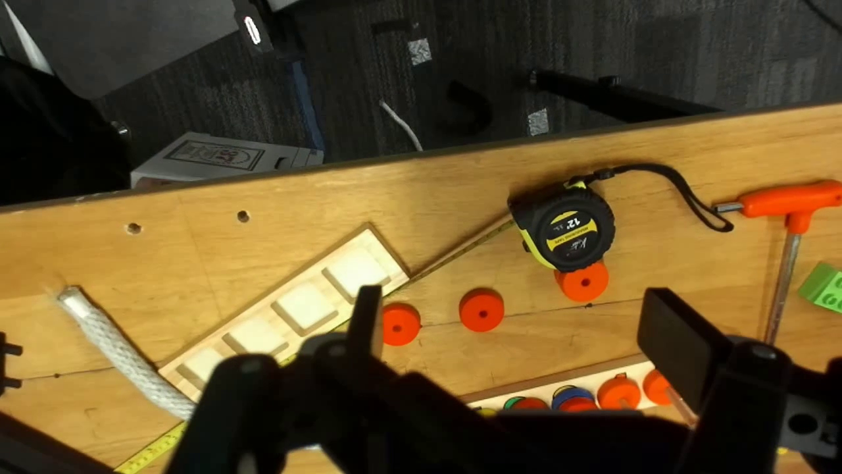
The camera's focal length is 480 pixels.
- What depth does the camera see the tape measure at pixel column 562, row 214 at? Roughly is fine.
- 0.33 m
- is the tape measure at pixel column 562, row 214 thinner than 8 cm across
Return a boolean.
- true
